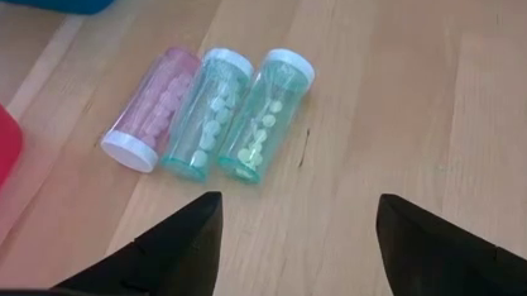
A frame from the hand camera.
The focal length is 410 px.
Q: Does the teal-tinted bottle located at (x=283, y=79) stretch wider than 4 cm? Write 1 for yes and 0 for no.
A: 0
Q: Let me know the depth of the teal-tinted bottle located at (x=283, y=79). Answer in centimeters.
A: 19.9
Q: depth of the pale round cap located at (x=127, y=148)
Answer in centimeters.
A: 18.6
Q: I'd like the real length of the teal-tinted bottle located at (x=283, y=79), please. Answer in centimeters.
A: 6.6
